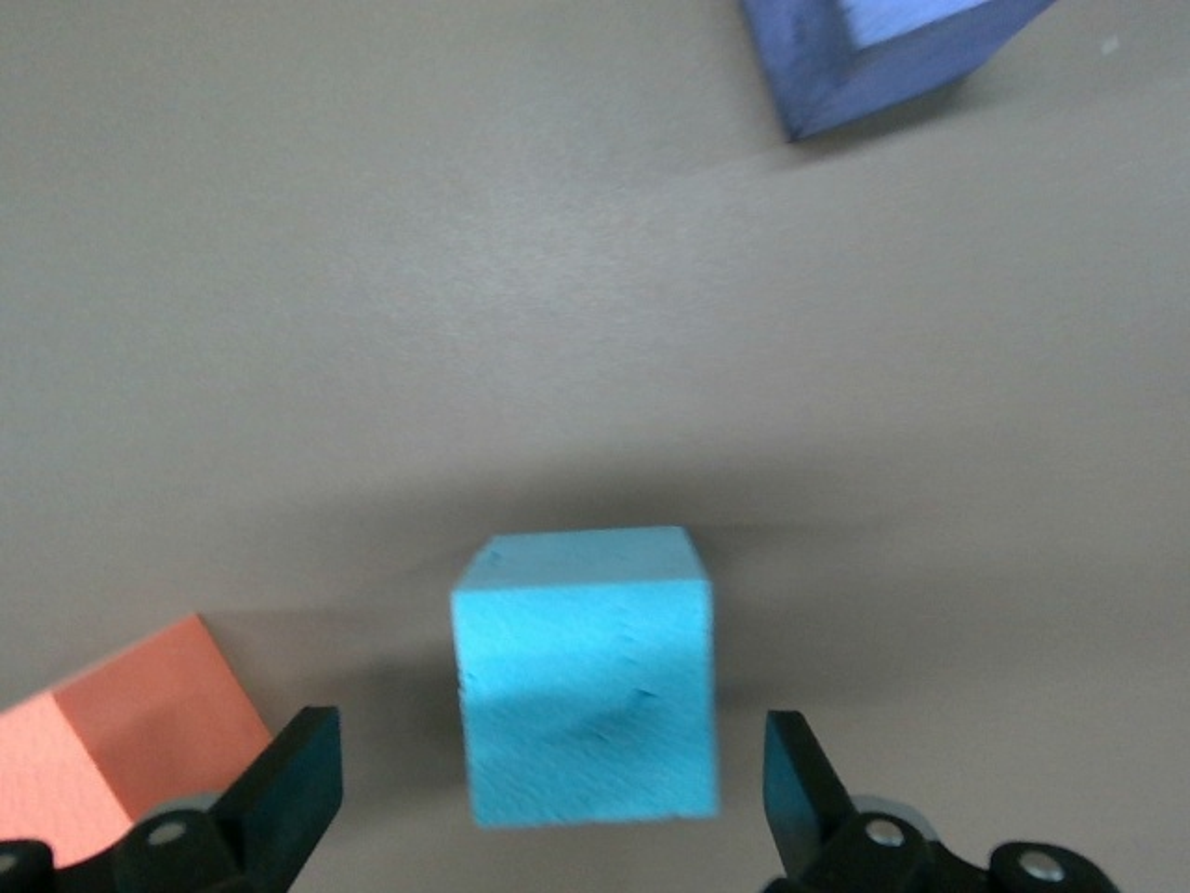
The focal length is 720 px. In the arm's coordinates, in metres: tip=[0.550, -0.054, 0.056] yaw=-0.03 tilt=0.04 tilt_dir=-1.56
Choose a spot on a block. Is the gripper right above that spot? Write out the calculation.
Block: at (584, 676)
Spot straight below the gripper: (556, 720)
Gap right in the image ≈ 0.007 m
Gap up in the image ≈ 0.010 m
Image right, in the arm's axes = (cos(yaw), sin(yaw)) = (cos(-0.03), sin(-0.03)) = (1.000, -0.030)
Image up, in the arm's axes = (-sin(yaw), cos(yaw)) = (0.030, 1.000)
Move = gap right × image right + gap up × image up = 0.007 × (1.000, -0.030) + 0.010 × (0.030, 1.000) = (0.007, 0.010) m
Target = tip + move = (0.550, -0.054) + (0.007, 0.010) = (0.557, -0.044) m
Distance to move = √(0.007² + 0.010²) = 0.012 m
Lined up (within 0.02 m)? 0.012 < 0.02, so yes
